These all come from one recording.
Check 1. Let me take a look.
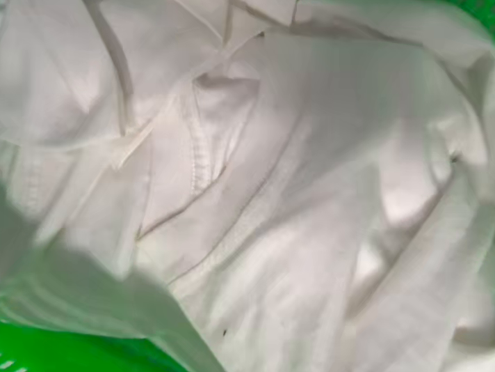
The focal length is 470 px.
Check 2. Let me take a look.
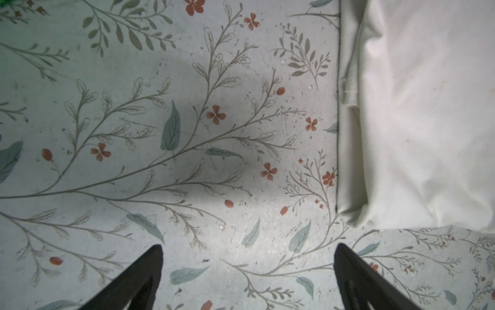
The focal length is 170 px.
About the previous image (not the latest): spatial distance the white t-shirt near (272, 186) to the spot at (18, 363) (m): 0.136
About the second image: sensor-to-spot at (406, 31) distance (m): 0.158
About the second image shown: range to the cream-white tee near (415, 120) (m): 0.165
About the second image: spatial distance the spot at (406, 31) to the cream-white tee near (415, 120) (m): 0.077
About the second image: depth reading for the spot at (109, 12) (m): 0.122
